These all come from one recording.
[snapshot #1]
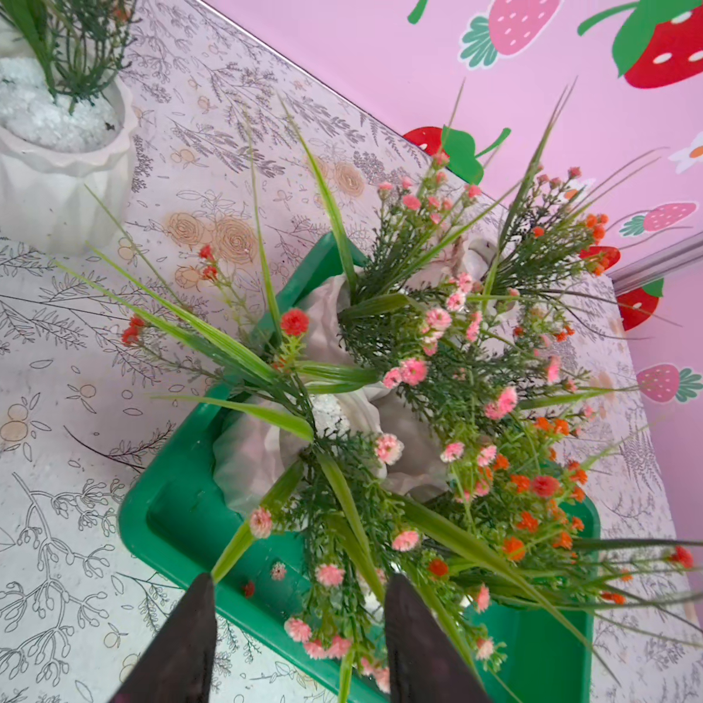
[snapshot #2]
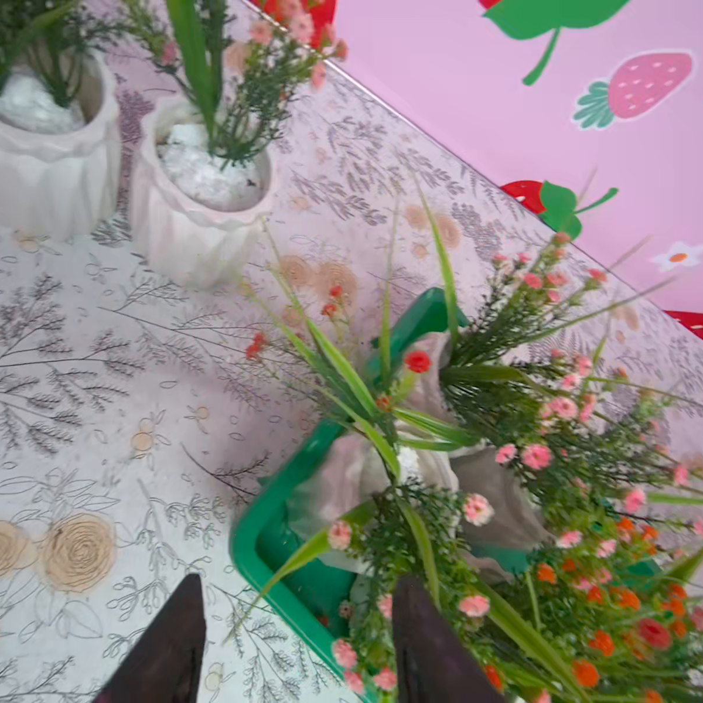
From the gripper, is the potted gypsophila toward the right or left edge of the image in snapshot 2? Left
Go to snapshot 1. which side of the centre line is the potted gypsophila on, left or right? Left
